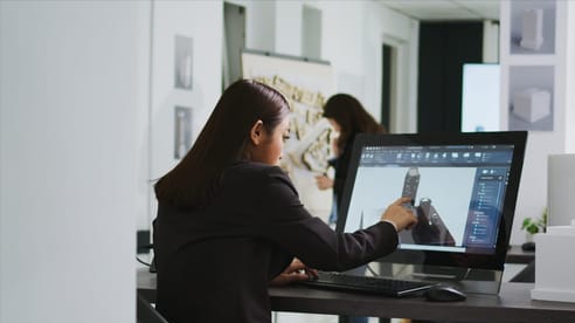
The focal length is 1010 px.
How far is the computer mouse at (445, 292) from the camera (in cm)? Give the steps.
Opposite edges: (423, 295), (466, 295)
Physical span ≈ 8.0 cm
Apparent span = 466 - 423 = 43 px
Depth = focal length × physical span / apparent span = 1010 × 8.0 / 43 = 187.9 cm
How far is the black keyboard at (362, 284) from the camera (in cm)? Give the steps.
Opposite edges: (308, 280), (424, 292)
Physical span ≈ 23.9 cm
Apparent span = √((424 - 308)² + (292 - 280)²) = 117 px
Depth = focal length × physical span / apparent span = 1010 × 23.9 / 117 = 206.3 cm
